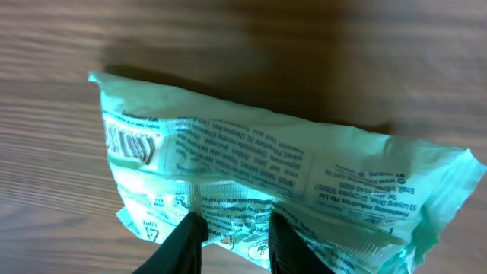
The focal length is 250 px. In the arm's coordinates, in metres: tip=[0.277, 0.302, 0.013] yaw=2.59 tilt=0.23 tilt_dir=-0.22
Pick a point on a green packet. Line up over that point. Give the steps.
Green packet: at (230, 160)
Spot straight below the gripper: (240, 226)
Error right in the picture ≈ -0.006 m
Error up in the picture ≈ 0.025 m
Picture right, in the arm's axes = (cos(yaw), sin(yaw)) = (cos(2.59), sin(2.59)) = (-0.852, 0.524)
Picture up, in the arm's axes = (-sin(yaw), cos(yaw)) = (-0.524, -0.852)
Move = error right × picture right + error up × picture up = -0.006 × (-0.852, 0.524) + 0.025 × (-0.524, -0.852) = (-0.008, -0.024) m
Target = tip + move = (0.277, 0.302) + (-0.008, -0.024) = (0.269, 0.278) m
Distance to move = √((-0.008)² + (-0.024)²) = 0.025 m
Lined up before moving (within 0.02 m)? 0.025 ≥ 0.02, so no
